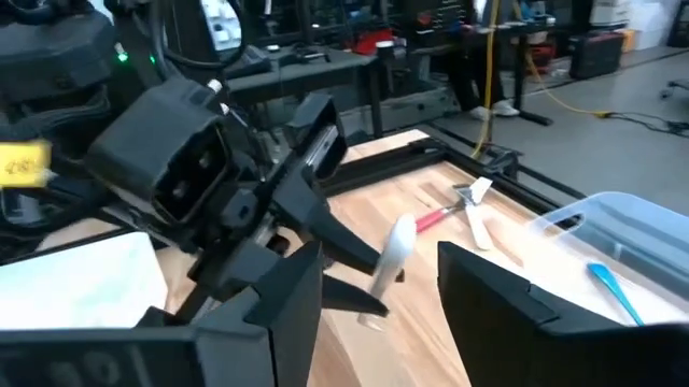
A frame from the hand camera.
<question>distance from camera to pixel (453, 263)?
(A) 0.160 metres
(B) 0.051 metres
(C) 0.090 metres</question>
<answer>C</answer>
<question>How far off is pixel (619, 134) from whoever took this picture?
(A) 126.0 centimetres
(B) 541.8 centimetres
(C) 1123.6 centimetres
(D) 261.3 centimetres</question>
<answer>D</answer>
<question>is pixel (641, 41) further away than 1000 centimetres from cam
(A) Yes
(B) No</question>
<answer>B</answer>
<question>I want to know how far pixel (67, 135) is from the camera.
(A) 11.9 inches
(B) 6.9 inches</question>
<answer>B</answer>
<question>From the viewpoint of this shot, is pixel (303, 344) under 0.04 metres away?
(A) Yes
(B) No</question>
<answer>B</answer>
